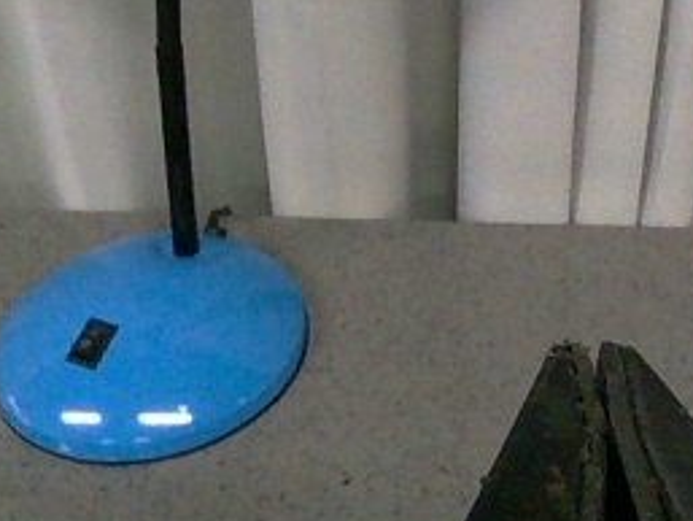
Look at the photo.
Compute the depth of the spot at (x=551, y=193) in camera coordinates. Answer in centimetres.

about 56.0 centimetres

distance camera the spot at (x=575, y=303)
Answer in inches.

about 20.6 inches

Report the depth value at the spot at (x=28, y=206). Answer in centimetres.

about 62.7 centimetres

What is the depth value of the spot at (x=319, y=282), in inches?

about 21.6 inches

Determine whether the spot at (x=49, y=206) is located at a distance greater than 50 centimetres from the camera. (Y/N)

Y

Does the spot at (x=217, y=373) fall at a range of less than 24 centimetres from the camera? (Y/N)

N

